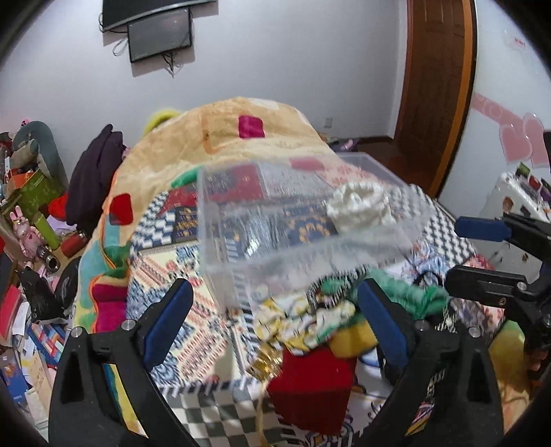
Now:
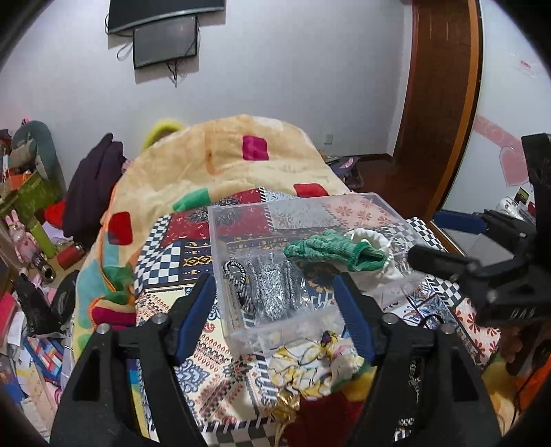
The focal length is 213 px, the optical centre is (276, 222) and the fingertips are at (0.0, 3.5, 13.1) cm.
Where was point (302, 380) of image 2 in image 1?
[287, 330]
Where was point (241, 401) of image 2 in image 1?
[225, 358]
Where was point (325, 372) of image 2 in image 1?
[311, 320]
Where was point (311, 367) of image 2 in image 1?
[297, 317]
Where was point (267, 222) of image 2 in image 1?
[261, 190]
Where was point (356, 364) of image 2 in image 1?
[346, 312]
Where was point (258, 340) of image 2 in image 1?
[246, 292]
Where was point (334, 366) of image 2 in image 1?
[320, 313]
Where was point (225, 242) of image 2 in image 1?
[217, 204]
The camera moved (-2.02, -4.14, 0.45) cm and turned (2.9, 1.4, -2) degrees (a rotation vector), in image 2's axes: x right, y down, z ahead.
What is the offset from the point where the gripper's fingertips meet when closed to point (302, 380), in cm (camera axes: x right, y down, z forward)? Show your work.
Match in image 1: (287, 330)
Lens distortion: too large to triangulate
Depth by eye ≈ 14.4 cm
Right of the camera ≈ 2.3 cm
Down from the camera ≈ 13.6 cm
From the fingertips = (right, down, depth) - fingertips = (2.3, 13.6, 14.4) - (0.0, 3.5, 13.1) = (2.3, 10.1, 1.3) cm
Would the fingertips close on that exact spot? no
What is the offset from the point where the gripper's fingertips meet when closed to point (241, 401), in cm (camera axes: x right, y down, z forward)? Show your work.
Match in image 1: (225, 358)
Lens distortion: large, but it has little effect on this depth
With the camera's turn undone = (225, 358) rotated by (-2.9, -1.4, 2) degrees = (212, 373)
Shift in x = 212 - 241 = -29 px
Pixels from centre = 212 - 276 = -64 px
Depth = (focal length × move right - pixels from centre × move ahead) / shift = (213 × (-2.02) - (-64) × 0.45) / (-29) = (-430.26 - (-28.8)) / (-29) = -401.46 / (-29) = 13.8 cm
Right of the camera ≈ -3.2 cm
Down from the camera ≈ 16.2 cm
From the fingertips = (right, down, depth) - fingertips = (-3.2, 16.2, 13.8) - (0.0, 3.5, 13.1) = (-3.2, 12.7, 0.7) cm
Would the fingertips close on that exact spot? no
